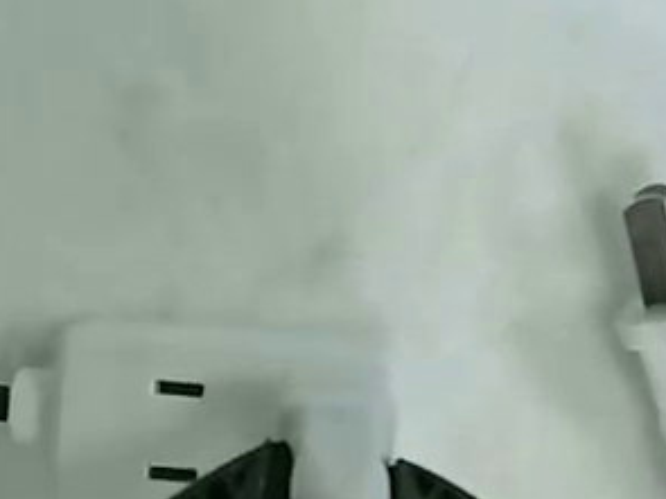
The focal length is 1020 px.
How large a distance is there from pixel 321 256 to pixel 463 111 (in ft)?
0.100

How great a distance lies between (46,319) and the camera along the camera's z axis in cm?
15.9

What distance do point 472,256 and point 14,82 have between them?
74 millimetres

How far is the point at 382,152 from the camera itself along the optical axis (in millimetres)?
156

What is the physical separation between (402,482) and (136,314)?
0.055 metres

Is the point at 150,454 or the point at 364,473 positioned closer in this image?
the point at 364,473

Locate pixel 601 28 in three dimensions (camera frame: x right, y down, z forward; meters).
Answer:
(0.040, -0.033, 0.155)

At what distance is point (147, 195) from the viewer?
0.159 metres

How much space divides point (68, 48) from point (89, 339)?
44 millimetres

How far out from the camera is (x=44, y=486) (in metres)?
0.159

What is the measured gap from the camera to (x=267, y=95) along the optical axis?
15.8cm

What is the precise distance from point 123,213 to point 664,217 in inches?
3.16

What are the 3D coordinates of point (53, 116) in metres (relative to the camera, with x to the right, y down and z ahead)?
(-0.042, -0.020, 0.160)

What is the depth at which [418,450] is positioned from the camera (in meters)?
0.155

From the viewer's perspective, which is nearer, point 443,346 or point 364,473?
point 364,473

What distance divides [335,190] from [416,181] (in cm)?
1.2

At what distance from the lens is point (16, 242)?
16.0 cm

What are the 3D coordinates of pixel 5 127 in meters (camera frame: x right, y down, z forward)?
(-0.049, -0.018, 0.160)

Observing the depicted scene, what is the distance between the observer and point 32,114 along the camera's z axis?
0.160 meters

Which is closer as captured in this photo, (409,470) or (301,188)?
(409,470)

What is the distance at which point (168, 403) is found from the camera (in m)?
0.158
